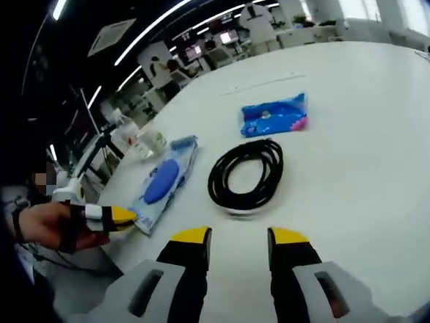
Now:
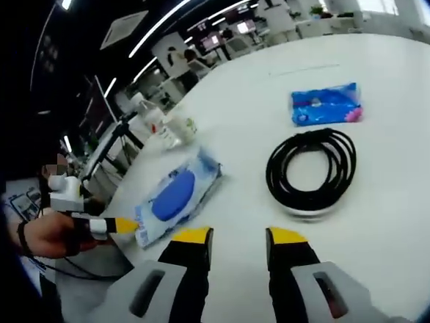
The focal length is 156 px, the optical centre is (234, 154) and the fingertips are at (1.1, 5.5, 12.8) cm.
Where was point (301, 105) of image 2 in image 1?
[251, 118]
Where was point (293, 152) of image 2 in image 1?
[235, 162]
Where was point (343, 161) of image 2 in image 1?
[275, 167]
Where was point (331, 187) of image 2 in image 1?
[261, 190]
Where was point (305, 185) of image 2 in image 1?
[242, 188]
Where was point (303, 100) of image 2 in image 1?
[253, 114]
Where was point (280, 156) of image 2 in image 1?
[223, 165]
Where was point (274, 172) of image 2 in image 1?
[216, 179]
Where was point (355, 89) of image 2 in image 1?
[303, 99]
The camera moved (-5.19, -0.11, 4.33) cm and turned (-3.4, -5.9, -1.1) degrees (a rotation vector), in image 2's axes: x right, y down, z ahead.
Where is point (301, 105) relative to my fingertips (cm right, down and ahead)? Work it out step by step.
In image 1: (251, 118)
Lens distortion: too large to triangulate
Depth: about 25.0 cm
Right of the camera: about 11.8 cm
Down from the camera: about -8.8 cm
Offset = (right, down, depth) - fingertips = (11.8, -8.8, 25.0) - (1.1, 5.5, 12.8) = (10.7, -14.3, 12.2) cm
Between the fingers? no
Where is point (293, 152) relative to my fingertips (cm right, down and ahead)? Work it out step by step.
In image 1: (235, 162)
Lens distortion: small
Without the rotation = (235, 162) rotated by (3.4, 5.9, 1.1) degrees = (251, 153)
Parallax in x = 251 - 293 = -42 px
Pixels from centre = 251 - 234 = 17 px
Depth = (focal length * move right - pixels from centre * move ahead) / parallax = (156 * (-5.19) - 17 * 4.33) / (-42) = (-809.64 - 73.61) / (-42) = -883.25 / (-42) = 21.0 cm
Right of the camera: about 8.4 cm
Down from the camera: about -0.3 cm
Offset = (right, down, depth) - fingertips = (8.4, -0.3, 21.0) - (1.1, 5.5, 12.8) = (7.3, -5.8, 8.2) cm
Between the fingers? no
